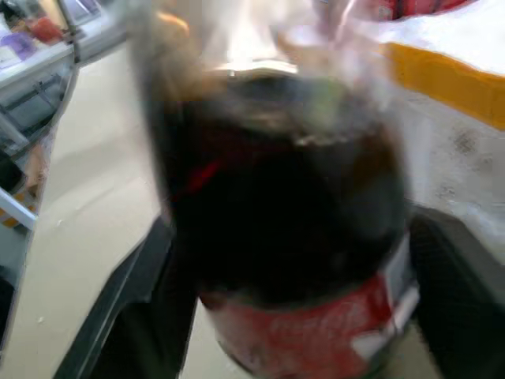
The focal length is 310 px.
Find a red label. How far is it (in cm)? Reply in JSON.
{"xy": [316, 332], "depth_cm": 6.0}
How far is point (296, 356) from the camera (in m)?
0.063
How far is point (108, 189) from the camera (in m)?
0.282
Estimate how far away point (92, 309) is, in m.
0.059
